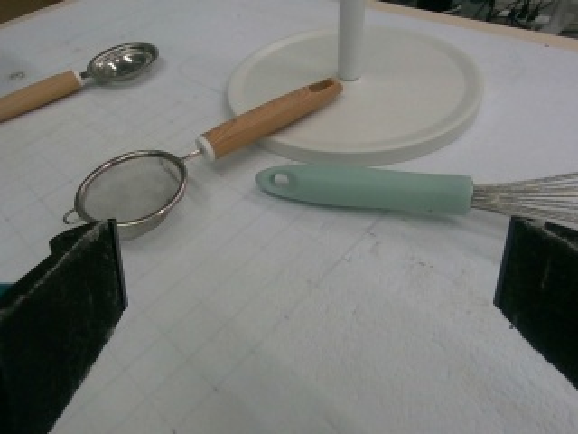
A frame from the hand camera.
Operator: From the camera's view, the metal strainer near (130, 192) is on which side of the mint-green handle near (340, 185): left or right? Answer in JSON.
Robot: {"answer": "left"}
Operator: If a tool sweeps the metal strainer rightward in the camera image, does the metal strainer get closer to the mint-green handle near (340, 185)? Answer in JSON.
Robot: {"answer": "yes"}
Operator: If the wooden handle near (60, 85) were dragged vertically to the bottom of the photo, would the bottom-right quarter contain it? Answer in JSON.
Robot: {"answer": "no"}
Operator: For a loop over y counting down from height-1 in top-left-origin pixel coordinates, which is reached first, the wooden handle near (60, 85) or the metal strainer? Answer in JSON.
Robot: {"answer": "the metal strainer"}
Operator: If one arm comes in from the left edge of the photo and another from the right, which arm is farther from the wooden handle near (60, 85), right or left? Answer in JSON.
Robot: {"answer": "right"}
